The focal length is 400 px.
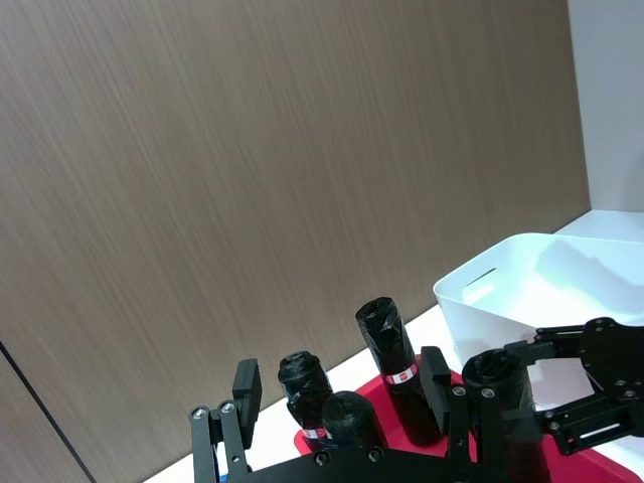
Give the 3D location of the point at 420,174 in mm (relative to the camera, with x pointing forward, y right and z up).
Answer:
(640, 156, 100)

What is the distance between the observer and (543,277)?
0.57 meters

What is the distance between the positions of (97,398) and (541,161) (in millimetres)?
822

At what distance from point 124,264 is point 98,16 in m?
0.28

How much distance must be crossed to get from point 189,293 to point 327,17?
41.3 cm

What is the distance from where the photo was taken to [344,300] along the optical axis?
611 millimetres

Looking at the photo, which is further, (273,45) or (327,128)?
(327,128)

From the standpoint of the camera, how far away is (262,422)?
1.817ft

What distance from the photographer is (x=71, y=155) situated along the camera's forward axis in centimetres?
43.5

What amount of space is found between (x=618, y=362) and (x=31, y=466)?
58.8cm

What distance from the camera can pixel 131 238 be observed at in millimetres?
472

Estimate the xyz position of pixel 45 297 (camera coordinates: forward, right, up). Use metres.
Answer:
(0.441, -0.312, -0.068)

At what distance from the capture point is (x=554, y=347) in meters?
0.29

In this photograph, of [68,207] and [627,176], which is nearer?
[68,207]

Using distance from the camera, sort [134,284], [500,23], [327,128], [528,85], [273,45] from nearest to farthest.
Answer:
[134,284]
[273,45]
[327,128]
[500,23]
[528,85]

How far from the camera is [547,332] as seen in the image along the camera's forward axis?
0.981 ft

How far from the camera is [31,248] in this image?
430mm

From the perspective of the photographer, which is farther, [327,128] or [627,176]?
[627,176]

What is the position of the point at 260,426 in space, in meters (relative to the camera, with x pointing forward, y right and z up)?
(0.547, -0.088, -0.263)

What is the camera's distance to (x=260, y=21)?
0.50 m

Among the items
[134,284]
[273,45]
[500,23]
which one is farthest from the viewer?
[500,23]

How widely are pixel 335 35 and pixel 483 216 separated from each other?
1.310 feet

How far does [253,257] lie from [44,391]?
11.21 inches
